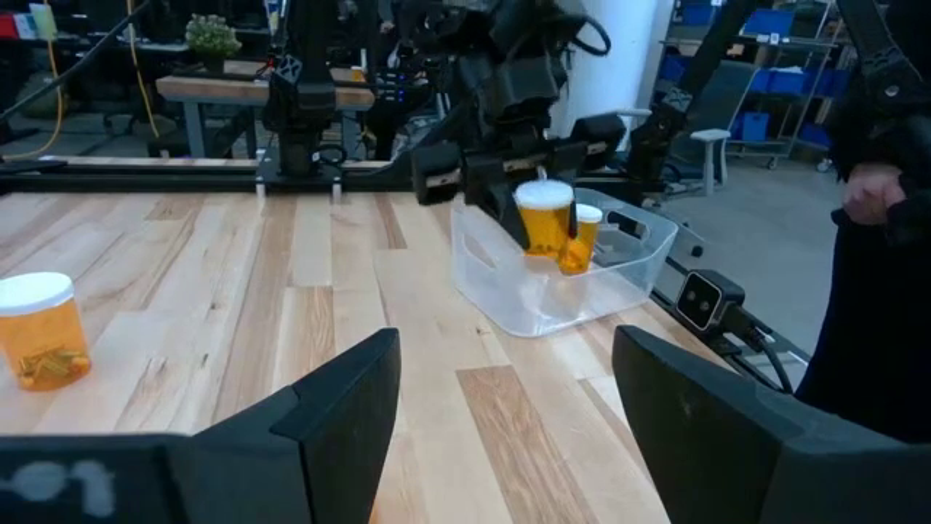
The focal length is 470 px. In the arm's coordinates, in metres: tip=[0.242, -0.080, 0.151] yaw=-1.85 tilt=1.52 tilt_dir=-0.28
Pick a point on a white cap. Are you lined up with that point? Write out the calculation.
White cap: at (541, 195)
Where the gripper would land if lowered vertically: below the image
Offset right in the image ~ 0.049 m
Offset up in the image ~ 0.279 m
Image right, in the arm's axes = (cos(yaw), sin(yaw)) = (cos(-1.85), sin(-1.85)) = (-0.276, -0.961)
Image up, in the arm's axes = (-sin(yaw), cos(yaw)) = (0.961, -0.276)
Move = offset right * image right + offset up * image up = 0.049 * (-0.276, -0.961) + 0.279 * (0.961, -0.276) = (0.255, -0.124) m
Goal = tip + move = (0.242, -0.080) + (0.255, -0.124) = (0.497, -0.204) m
Length of the move = sqrt(0.255**2 + (-0.124)**2) = 0.284 m
Lined up (within 0.02 m)? 0.284 >= 0.02, so no
